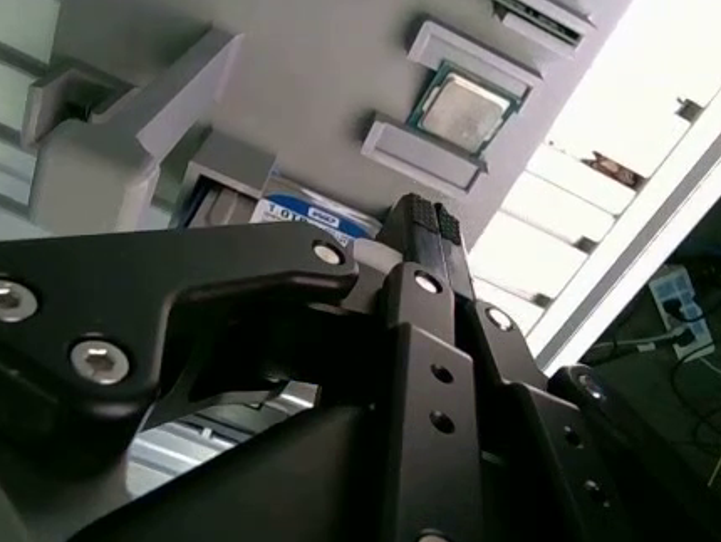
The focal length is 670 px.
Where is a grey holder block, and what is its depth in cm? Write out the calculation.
Location: (396, 146)
Opposite edges: (368, 131), (474, 183)
Size in the image = sqrt((474 - 368)^2 + (183 - 131)^2) = 118 px
Physical size ≈ 5.5 cm
Depth = focal length * physical size / size in the image = 670 * 5.5 / 118 = 31.2 cm
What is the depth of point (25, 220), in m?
0.35
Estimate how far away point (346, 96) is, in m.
0.30
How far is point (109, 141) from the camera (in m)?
0.18
